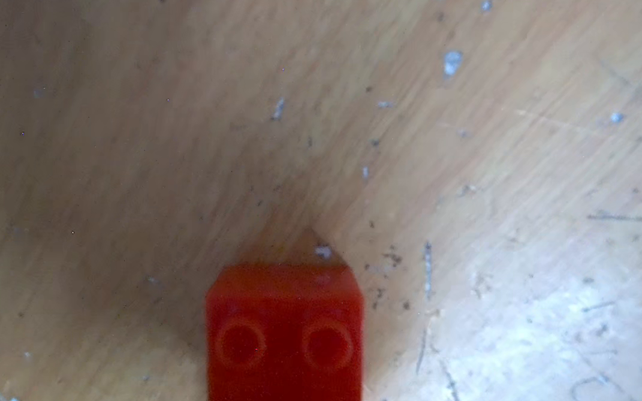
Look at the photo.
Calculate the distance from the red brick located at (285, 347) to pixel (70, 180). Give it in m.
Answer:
About 0.072 m, straight-line.
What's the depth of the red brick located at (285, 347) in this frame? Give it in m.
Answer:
The depth is 0.078 m.
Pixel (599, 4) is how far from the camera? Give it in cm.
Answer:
Somewhere near 8.4 cm.
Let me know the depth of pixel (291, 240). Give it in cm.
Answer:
10.0 cm or so.
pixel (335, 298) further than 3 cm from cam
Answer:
Yes
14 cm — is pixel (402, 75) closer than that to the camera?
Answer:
Yes
